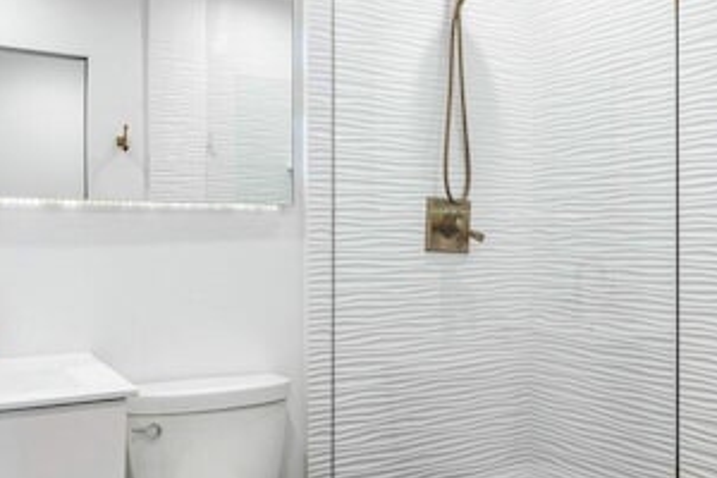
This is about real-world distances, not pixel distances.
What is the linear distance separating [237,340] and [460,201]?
0.72m

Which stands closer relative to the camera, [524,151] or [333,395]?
[524,151]

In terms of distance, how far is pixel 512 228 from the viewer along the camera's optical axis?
76.9 inches

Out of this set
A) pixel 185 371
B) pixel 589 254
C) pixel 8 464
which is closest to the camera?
pixel 8 464

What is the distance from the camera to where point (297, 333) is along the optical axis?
2.27m

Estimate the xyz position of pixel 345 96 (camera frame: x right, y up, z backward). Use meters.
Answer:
(-0.03, 0.40, -2.25)

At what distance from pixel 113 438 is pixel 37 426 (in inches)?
5.8

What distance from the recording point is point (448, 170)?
208 centimetres

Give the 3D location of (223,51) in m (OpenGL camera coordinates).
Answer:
(-0.37, 0.51, -2.19)

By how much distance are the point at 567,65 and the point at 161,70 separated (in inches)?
41.3

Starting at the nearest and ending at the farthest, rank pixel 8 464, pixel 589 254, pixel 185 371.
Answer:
pixel 8 464 → pixel 589 254 → pixel 185 371

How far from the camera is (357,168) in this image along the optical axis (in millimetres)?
2227

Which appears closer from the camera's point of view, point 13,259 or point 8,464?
point 8,464

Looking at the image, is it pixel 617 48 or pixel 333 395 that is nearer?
pixel 617 48

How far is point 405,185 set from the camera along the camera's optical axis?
7.02 feet

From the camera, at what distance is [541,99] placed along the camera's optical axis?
190 centimetres

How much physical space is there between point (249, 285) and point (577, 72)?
3.41 ft

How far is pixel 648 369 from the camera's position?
5.36 ft

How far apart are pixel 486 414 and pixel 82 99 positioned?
1313 millimetres

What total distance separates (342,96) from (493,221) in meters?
0.59

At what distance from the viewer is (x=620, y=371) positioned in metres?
1.69

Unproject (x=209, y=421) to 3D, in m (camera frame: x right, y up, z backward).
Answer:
(-0.36, -0.45, -1.92)

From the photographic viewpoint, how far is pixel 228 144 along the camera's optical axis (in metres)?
2.18
